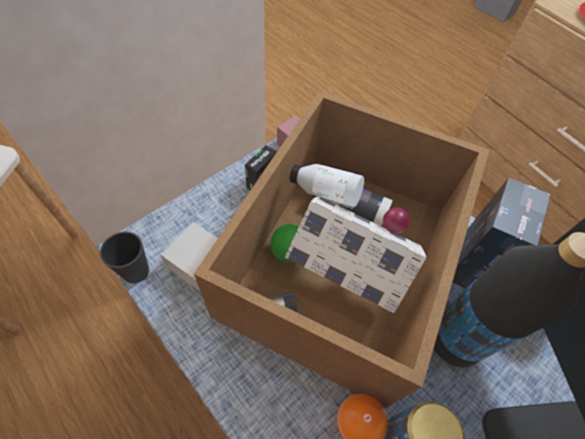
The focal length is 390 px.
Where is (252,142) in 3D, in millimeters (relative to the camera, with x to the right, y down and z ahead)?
(-130, -246, 1261)

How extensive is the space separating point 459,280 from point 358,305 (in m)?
0.182

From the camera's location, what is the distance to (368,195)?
704mm

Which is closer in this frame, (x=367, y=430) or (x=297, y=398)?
(x=367, y=430)

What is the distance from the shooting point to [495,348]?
530 millimetres

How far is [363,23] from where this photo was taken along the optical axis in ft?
7.763

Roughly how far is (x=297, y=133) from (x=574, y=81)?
43.02 inches

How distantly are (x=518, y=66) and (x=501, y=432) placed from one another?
49.20 inches

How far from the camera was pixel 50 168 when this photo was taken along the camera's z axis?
0.829 metres

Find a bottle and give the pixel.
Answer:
(514, 299)

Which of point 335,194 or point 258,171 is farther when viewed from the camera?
point 258,171

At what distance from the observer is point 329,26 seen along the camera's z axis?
233.6cm

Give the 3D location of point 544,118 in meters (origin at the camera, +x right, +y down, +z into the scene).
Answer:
(0.865, -0.345, 1.374)

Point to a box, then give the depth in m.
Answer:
(356, 253), 0.568 m

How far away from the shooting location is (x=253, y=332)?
588 millimetres

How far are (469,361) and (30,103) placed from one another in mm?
863

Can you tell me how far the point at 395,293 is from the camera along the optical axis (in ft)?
1.860

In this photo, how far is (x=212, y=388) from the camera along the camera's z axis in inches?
23.04

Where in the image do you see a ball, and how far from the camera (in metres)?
(395, 220), 0.585 metres

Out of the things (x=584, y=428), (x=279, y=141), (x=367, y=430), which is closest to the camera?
(x=367, y=430)
